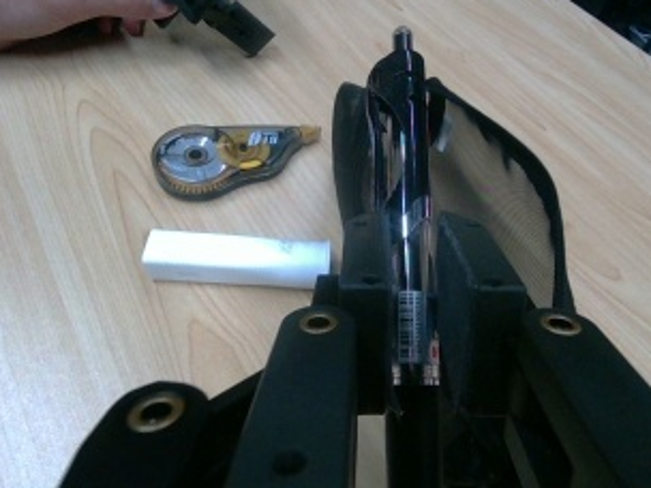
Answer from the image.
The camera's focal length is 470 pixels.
Operator: To centre the correction tape dispenser in the photo, should the camera be panned right or left?
Robot: left
Operator: Ranking the objects by how close they appear to the image's bottom edge, closest first, does the white eraser rank above the correction tape dispenser?
Robot: yes
Operator: If fog creeps into the image from the top edge, which of the correction tape dispenser or the white eraser is swallowed first?
Robot: the correction tape dispenser
